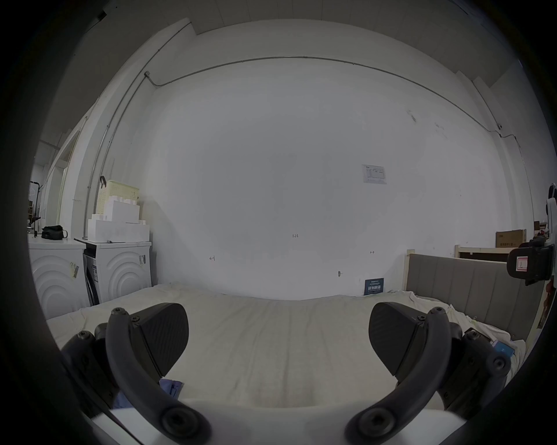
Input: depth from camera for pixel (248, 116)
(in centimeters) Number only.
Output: 129.5
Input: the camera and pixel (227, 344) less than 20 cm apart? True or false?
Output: false
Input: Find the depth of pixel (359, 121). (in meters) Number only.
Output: 1.220
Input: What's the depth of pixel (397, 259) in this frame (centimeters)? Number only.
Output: 110.3
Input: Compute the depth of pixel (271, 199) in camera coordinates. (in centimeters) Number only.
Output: 121.6
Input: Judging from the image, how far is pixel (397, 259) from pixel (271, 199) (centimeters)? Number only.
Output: 114.1
